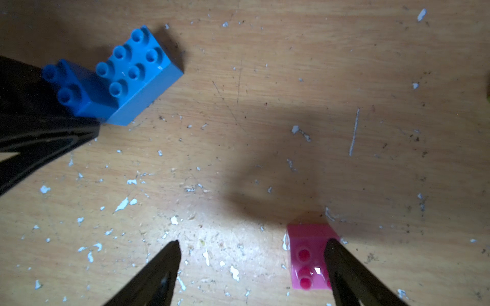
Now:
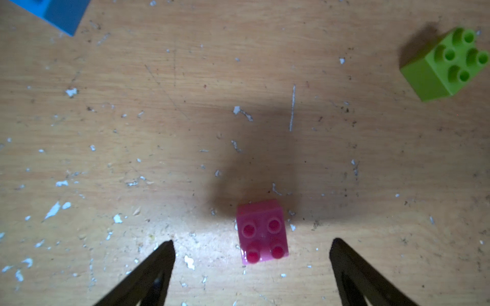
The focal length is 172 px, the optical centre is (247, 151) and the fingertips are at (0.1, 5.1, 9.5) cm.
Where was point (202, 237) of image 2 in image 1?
[249, 250]
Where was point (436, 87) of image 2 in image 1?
out of view
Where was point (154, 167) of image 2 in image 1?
[211, 176]
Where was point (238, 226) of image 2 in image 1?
[290, 248]
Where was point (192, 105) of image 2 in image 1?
[251, 122]
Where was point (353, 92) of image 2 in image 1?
[426, 120]
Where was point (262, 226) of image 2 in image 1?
[317, 252]
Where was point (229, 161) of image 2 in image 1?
[283, 179]
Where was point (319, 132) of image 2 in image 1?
[382, 160]
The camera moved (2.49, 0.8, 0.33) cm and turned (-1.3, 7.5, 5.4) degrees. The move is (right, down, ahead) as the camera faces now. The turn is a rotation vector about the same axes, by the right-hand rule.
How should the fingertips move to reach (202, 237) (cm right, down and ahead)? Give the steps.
Match in image 1: (249, 250)
Lens distortion: small
With the camera's turn undone = (249, 250) rotated by (1.3, -7.5, -5.4) degrees = (236, 246)
Parallax in x = 236 - 202 = 34 px
Pixels from centre = 236 - 247 = -11 px
Depth = (focal length * move right - pixels from centre * move ahead) / parallax = (172 * 2.49 - (-11) * 0.33) / 34 = (428.28 - (-3.63)) / 34 = 431.91 / 34 = 12.7 cm
Right of the camera ~ -3.3 cm
Down from the camera ~ 5.9 cm
From the fingertips = (right, down, depth) - fingertips = (-3.3, 5.9, 12.7) - (0.1, 5.1, 9.5) = (-3.4, 0.8, 3.2) cm
Would the fingertips close on that exact spot? no
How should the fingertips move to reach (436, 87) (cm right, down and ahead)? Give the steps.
Match in image 1: out of view, so can't triangulate
Depth by eye ~ 11.9 cm
Right of the camera ~ 13.2 cm
Down from the camera ~ -4.2 cm
From the fingertips = (right, down, depth) - fingertips = (13.2, -4.2, 11.9) - (0.1, 5.1, 9.5) = (13.1, -9.3, 2.4) cm
Would the fingertips close on that exact spot? no
